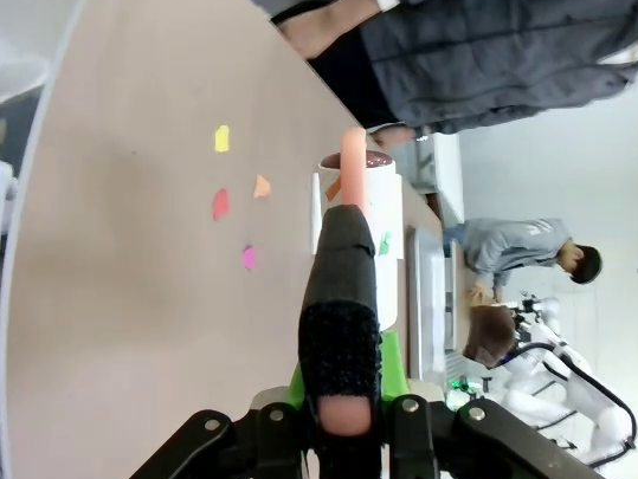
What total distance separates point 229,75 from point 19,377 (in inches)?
12.20

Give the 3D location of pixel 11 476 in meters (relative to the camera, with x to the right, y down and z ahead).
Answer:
(-0.172, 0.126, 0.164)

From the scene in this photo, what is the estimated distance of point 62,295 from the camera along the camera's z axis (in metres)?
0.219

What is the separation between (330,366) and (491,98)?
79.6 cm

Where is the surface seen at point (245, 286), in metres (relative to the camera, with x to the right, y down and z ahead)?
(-0.067, 0.043, 0.385)

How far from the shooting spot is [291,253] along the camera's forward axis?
18.22 inches

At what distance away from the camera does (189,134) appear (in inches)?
12.99

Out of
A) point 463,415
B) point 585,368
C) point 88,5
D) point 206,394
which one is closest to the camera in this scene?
point 463,415

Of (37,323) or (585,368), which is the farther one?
(585,368)

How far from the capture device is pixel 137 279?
274mm

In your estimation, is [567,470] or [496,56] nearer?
[567,470]

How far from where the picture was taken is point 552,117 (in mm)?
2873

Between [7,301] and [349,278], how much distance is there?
19.4 centimetres

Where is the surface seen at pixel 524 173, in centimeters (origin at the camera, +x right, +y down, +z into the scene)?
(200.0, -66.3, 380.5)

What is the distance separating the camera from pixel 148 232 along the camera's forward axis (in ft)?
0.938

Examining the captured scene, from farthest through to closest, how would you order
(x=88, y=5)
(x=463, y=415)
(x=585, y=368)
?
(x=585, y=368), (x=88, y=5), (x=463, y=415)

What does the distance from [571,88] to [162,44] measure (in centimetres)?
72.6

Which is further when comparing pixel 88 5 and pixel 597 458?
pixel 597 458

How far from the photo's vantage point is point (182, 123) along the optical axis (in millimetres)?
323

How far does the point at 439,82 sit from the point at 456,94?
4.1 cm

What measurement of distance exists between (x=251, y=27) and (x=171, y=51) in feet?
0.453

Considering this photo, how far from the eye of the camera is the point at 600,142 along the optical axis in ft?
9.735

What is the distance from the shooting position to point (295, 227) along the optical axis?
1.556ft
